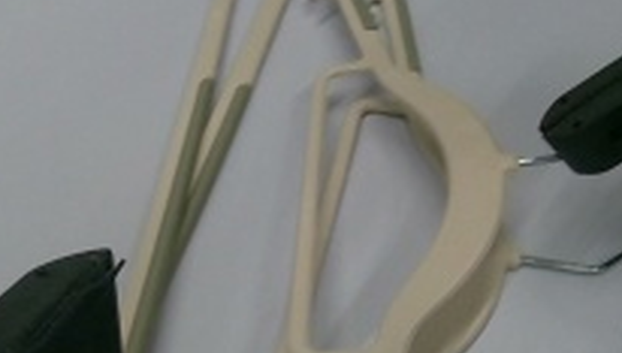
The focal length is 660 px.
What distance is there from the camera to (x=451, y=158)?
0.260m

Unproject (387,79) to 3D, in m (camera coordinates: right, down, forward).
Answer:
(0.035, -0.043, 0.306)

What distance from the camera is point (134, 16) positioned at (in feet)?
1.144

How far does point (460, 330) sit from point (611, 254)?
6.9 centimetres

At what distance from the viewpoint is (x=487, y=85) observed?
308 millimetres

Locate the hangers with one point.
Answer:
(424, 233)

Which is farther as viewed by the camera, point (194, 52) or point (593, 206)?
point (194, 52)

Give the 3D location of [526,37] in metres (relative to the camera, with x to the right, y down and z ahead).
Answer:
(0.107, -0.068, 0.335)

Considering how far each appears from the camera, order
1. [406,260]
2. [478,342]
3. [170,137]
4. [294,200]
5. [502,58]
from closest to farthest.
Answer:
[478,342] < [406,260] < [294,200] < [170,137] < [502,58]

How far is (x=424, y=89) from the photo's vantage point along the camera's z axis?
0.972ft

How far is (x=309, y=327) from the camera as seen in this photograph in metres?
0.215

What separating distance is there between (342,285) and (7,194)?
0.453 ft

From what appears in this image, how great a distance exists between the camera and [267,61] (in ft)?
1.056

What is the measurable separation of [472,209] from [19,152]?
18.6 centimetres

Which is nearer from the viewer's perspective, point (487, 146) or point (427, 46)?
point (487, 146)

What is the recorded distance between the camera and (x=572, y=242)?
0.242m

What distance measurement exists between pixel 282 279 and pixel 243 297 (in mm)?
16

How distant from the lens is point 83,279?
0.086 m
